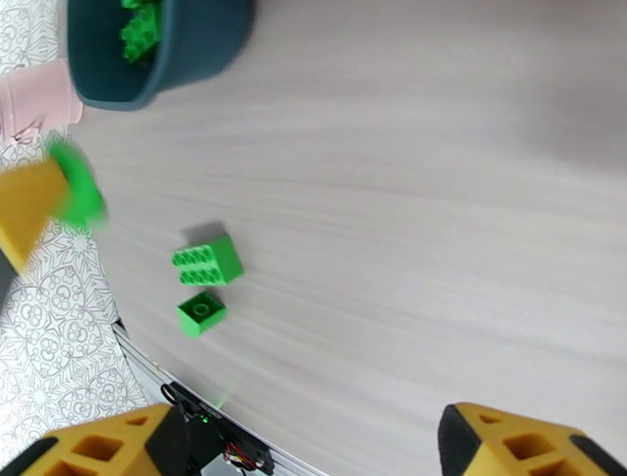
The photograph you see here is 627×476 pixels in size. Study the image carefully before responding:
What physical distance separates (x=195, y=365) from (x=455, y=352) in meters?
0.329

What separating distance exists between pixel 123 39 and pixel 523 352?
1.124ft

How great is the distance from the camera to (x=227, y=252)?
272 millimetres

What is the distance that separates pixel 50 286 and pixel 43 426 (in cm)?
28.7

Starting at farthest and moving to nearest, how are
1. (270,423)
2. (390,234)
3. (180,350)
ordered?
(180,350) > (270,423) > (390,234)

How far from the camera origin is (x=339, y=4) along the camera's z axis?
0.511 feet

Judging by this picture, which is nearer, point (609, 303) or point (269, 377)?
point (609, 303)

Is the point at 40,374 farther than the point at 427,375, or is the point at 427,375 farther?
the point at 40,374

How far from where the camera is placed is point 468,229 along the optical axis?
163 millimetres

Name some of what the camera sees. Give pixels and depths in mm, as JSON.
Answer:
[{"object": "table", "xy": [458, 184], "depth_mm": 158}, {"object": "pen cup", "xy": [34, 104], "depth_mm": 318}]

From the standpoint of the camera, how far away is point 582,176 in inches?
4.75

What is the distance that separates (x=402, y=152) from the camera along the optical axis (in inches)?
6.64

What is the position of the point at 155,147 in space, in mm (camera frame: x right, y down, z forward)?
(-133, -76, 297)

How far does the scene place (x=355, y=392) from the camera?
256mm

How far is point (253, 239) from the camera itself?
25.8 centimetres

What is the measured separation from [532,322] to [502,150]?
8.2 centimetres

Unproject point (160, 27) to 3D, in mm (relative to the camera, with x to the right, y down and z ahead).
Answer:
(-102, -139, 209)

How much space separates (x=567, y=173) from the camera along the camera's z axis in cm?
12.5
